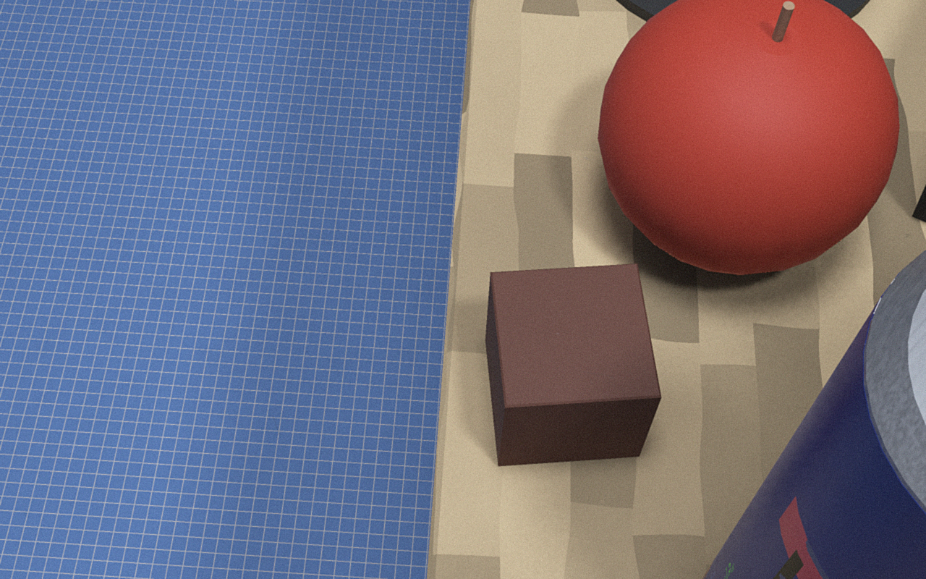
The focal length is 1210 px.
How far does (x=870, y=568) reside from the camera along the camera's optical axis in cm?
16.5

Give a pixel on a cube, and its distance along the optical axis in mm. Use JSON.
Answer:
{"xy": [569, 364], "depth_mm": 262}

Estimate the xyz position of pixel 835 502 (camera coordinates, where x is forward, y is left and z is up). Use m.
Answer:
(0.167, -0.051, -0.029)

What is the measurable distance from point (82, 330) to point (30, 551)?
0.234 meters

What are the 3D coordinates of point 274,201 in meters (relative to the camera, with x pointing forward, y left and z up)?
(1.338, 0.208, 0.097)

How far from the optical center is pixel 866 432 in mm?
154

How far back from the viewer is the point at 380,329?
1260mm

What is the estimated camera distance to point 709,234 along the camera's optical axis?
0.908 ft

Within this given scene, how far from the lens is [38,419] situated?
120.1 cm

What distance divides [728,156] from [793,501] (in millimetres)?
101

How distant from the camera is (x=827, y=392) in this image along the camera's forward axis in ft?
0.573

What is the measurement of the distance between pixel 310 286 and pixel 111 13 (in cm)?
46.4

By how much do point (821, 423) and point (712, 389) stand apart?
125mm

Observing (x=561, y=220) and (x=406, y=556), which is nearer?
(x=561, y=220)

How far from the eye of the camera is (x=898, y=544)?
155mm

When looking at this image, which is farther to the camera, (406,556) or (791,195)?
(406,556)

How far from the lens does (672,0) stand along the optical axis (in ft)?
1.169

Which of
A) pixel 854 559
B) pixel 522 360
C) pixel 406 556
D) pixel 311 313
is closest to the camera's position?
pixel 854 559
